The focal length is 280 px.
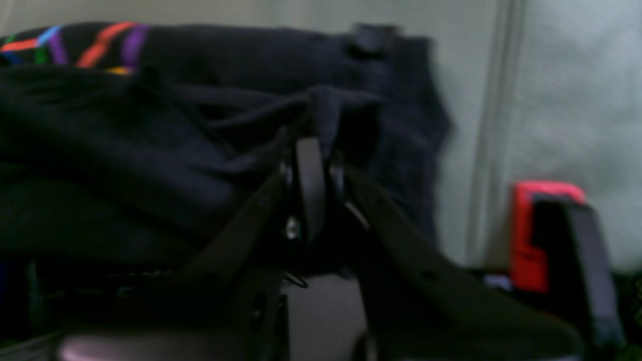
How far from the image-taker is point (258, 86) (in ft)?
0.45

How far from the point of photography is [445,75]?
159 millimetres

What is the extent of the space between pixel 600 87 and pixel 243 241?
0.20m

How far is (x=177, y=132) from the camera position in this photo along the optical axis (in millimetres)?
133

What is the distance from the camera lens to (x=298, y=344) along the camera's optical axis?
0.514 feet

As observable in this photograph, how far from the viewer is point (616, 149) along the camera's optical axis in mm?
147

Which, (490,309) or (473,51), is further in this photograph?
(473,51)

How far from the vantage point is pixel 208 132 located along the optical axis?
0.437 feet

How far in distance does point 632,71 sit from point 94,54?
0.30m

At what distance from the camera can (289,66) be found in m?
0.13

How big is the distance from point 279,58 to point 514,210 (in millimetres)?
146

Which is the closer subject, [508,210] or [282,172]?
[282,172]

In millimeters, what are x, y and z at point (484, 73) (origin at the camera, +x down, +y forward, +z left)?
(-61, 157, -93)

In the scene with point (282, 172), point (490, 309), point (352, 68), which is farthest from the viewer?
point (352, 68)

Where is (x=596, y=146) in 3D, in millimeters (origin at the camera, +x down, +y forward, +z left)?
(-19, 148, -149)

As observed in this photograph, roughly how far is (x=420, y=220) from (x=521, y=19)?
134 millimetres

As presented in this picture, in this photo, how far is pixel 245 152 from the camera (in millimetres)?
133
